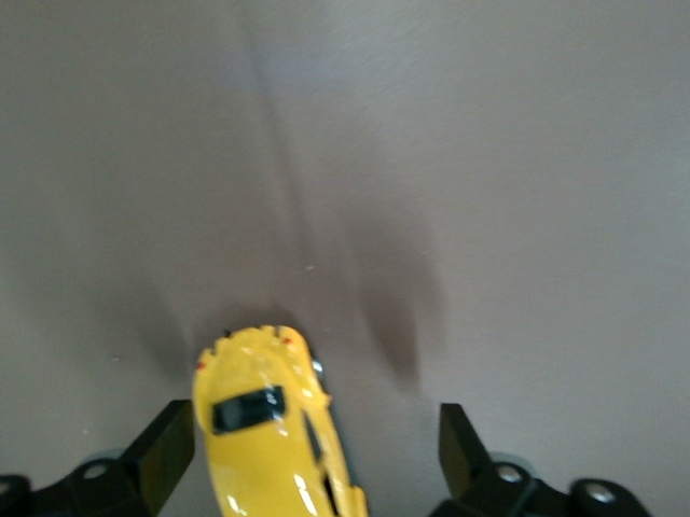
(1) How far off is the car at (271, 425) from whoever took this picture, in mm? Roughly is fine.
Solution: 132 millimeters
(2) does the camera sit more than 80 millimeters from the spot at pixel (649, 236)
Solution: yes
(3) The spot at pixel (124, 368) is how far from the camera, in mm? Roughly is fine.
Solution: 162 millimeters
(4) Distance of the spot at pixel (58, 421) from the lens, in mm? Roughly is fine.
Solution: 164 millimeters
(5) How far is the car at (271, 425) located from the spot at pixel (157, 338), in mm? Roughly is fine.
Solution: 61 millimeters
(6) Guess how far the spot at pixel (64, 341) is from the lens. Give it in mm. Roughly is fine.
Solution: 160 millimeters
